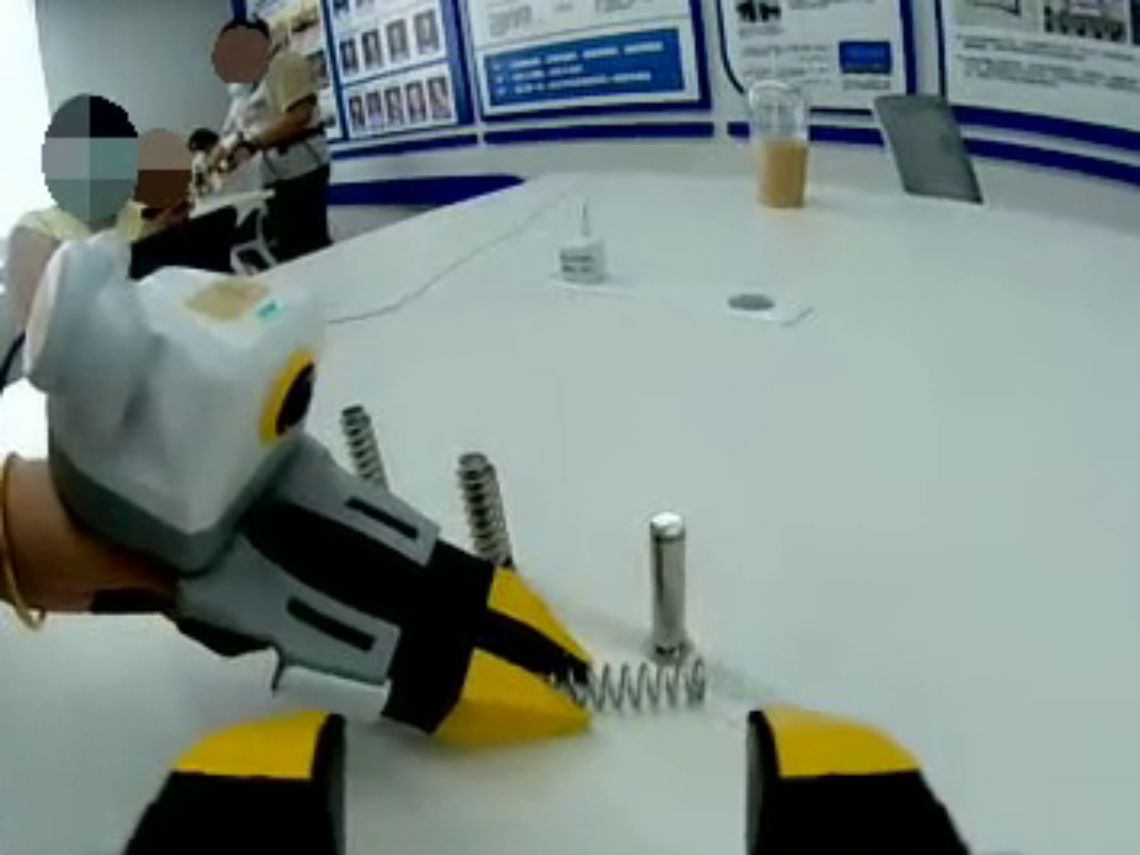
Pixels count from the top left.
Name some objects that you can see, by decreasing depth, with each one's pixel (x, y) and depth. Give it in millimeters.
1. grey mesh chair: [923, 139]; 1045 mm
2. white power adapter: [581, 260]; 607 mm
3. silver metal pin: [670, 642]; 221 mm

